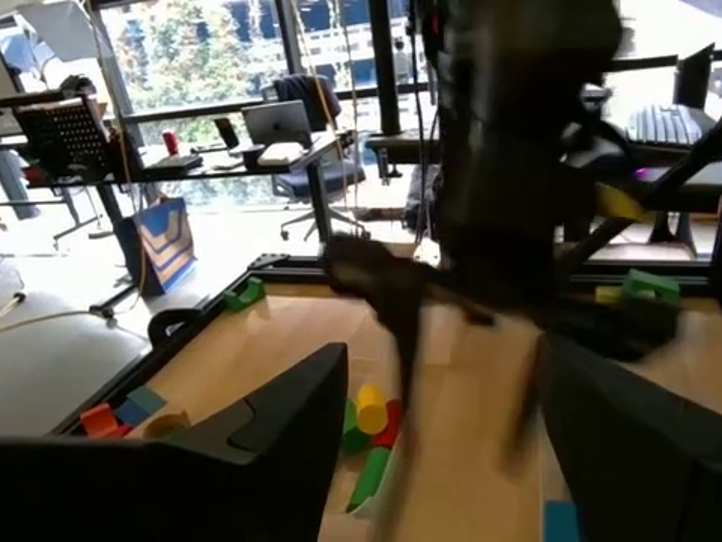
**Depth reading at the surface at (578,455)?**
Around 8.3 centimetres

**How far from the surface at (578,455) is the surface at (116,325)?**
Around 304.2 centimetres

**How far from the camera would you say the surface at (48,219) is?**
Around 408.9 centimetres

**Does the surface at (652,270) lie farther from the camera than the surface at (263,295)? Write 1 for yes and 0 for no.**
0

**For my depth test, please say which of the surface at (116,325) and the surface at (668,286) is the farther object.**
The surface at (116,325)

**How far away does the surface at (685,386) sit from the point where this was shot?**
Around 49.4 centimetres

